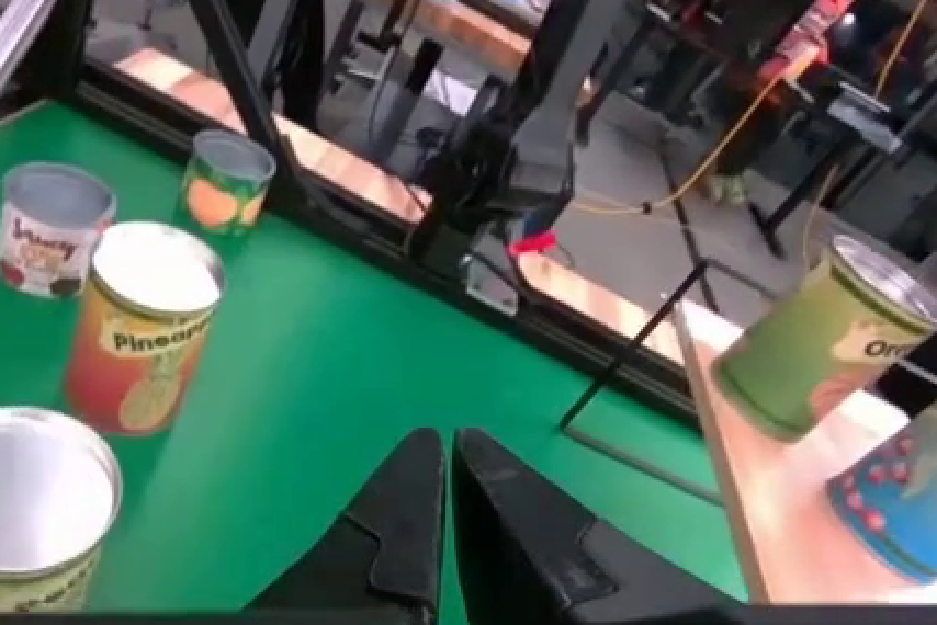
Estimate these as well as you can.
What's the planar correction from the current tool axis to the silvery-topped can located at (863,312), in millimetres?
230 to the right and 57 down

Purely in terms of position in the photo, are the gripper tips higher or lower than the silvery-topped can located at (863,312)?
lower

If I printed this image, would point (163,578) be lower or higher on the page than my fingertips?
lower

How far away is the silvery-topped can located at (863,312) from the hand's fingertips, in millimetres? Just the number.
342

